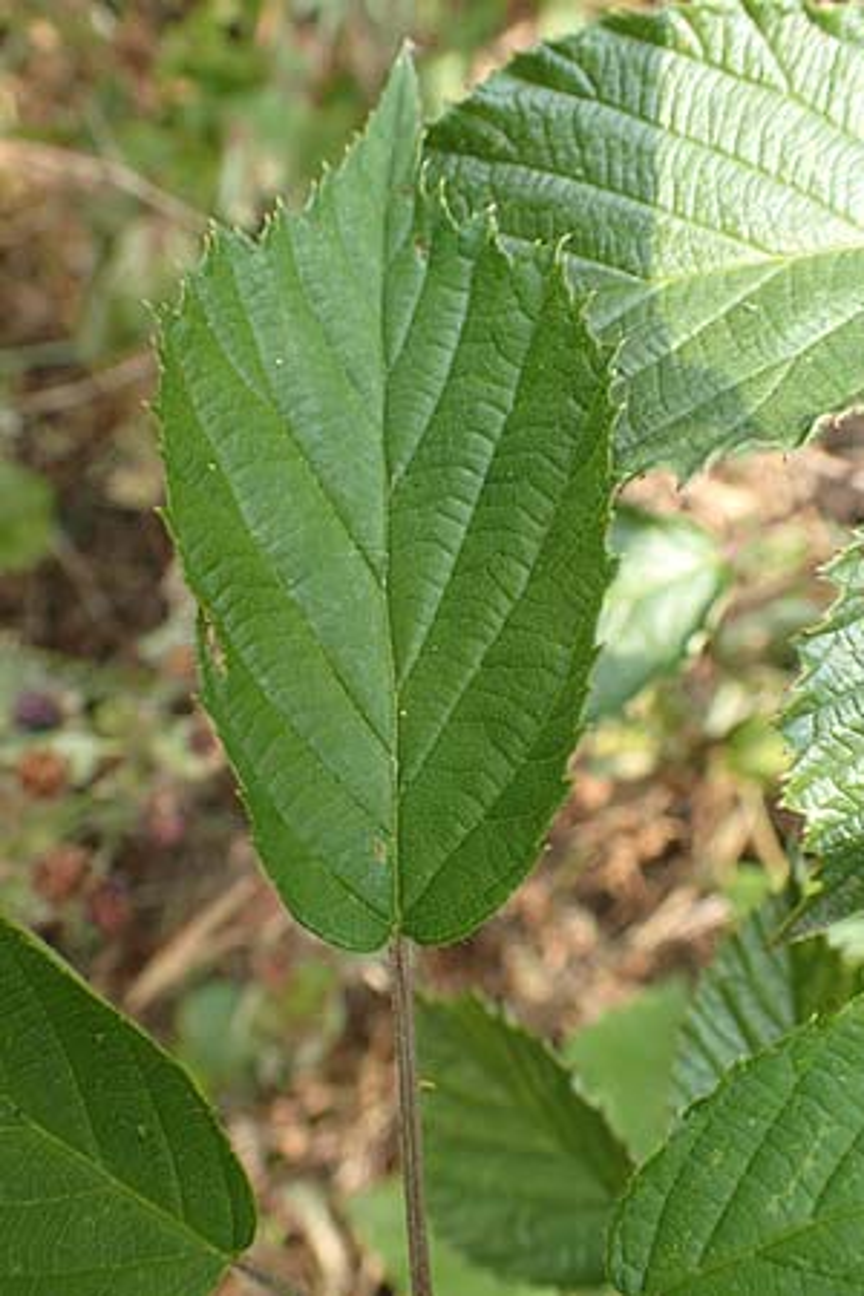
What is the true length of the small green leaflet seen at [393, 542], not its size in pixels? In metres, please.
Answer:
0.082 m
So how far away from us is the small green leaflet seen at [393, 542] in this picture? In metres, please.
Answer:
0.254 m
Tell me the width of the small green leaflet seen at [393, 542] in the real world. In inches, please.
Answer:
1.6 in
